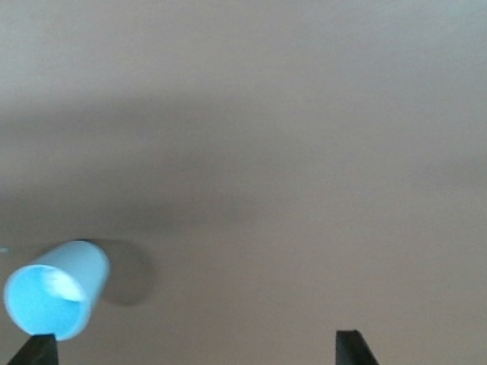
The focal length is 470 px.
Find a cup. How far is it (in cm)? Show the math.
Pixel: (57, 290)
Edge pixels: (13, 321), (110, 265)
Size in the image = √((110 - 13)² + (321 - 265)²) = 112 px
Real size ≈ 10.5 cm
Depth = focal length × real size / size in the image = 470 × 10.5 / 112 = 44.1 cm
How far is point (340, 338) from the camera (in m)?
0.143
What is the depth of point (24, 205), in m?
0.493
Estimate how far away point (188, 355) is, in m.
0.520
